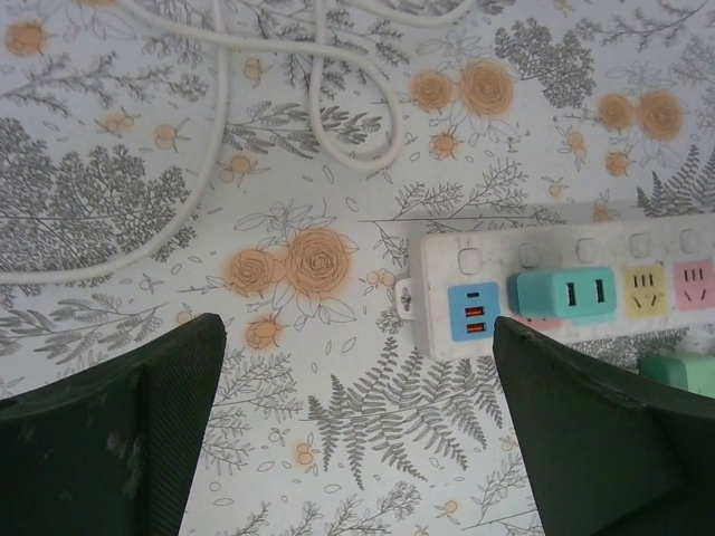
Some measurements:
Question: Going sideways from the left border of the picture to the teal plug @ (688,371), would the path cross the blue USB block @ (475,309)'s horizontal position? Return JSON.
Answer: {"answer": "yes"}

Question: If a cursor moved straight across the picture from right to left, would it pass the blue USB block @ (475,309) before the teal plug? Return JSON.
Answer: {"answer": "no"}

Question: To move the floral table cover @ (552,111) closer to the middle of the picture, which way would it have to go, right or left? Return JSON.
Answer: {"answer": "left"}

